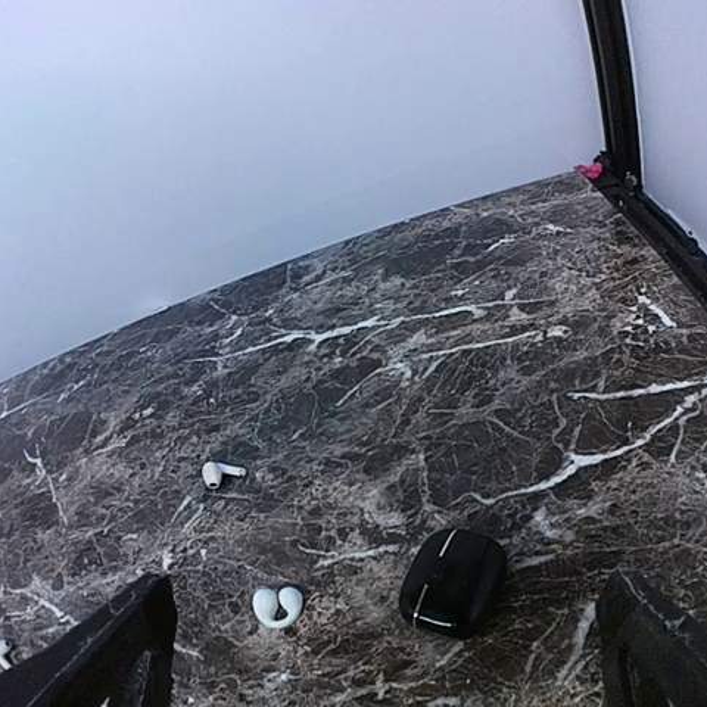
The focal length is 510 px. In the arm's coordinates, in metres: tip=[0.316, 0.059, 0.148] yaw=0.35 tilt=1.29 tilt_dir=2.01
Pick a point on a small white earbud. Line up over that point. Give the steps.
Small white earbud: at (2, 647)
Spot straight below the gripper: (486, 699)
Offset right in the picture ≈ -0.351 m
Offset up in the picture ≈ 0.011 m
Picture right, in the arm's axes = (cos(yaw), sin(yaw)) = (cos(0.35), sin(0.35)) = (0.939, 0.343)
Picture up, in the arm's axes = (-sin(yaw), cos(yaw)) = (-0.343, 0.939)
Move = offset right * picture right + offset up * picture up = -0.351 * (0.939, 0.343) + 0.011 * (-0.343, 0.939) = (-0.333, -0.110) m
Goal = tip + move = (0.316, 0.059) + (-0.333, -0.110) = (-0.017, -0.051) m
Distance to move = sqrt((-0.333)^2 + (-0.110)^2) = 0.351 m
Lined up already (within 0.02 m)? 0.351 >= 0.02, so no
